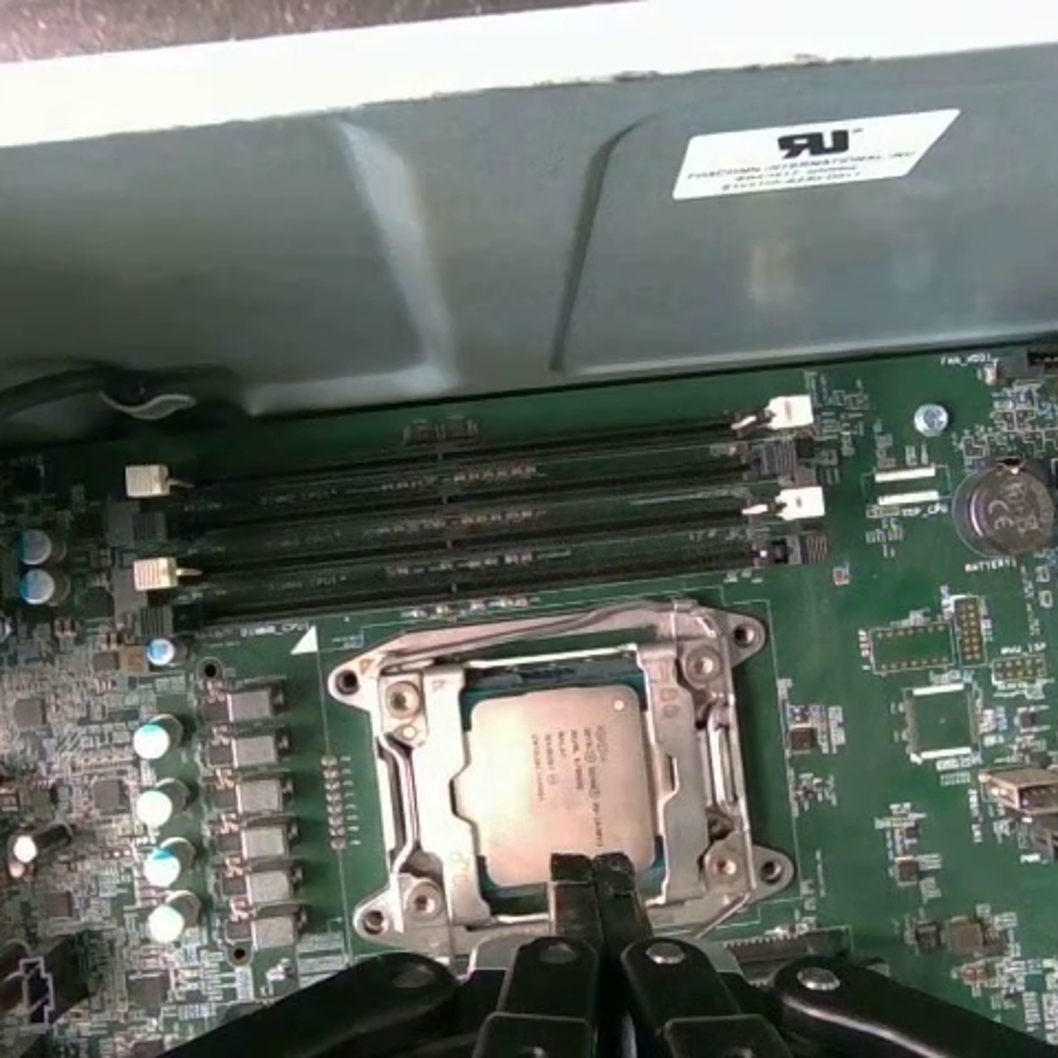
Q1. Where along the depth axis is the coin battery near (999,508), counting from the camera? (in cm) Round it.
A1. 20 cm

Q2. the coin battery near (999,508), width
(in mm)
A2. 24 mm

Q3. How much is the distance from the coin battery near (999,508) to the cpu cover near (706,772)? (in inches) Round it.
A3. 4 in

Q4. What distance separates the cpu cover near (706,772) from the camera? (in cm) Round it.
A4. 20 cm

